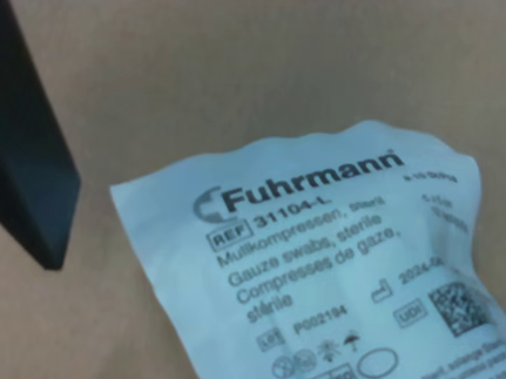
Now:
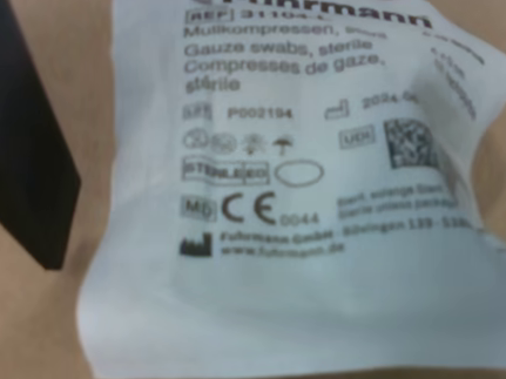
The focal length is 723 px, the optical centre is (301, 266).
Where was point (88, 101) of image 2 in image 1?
hidden
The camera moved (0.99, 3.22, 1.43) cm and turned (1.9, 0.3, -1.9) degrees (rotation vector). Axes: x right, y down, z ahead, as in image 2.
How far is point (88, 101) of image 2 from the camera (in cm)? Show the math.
In image 1: hidden, so can't triangulate
Depth by eye ≈ 14.4 cm
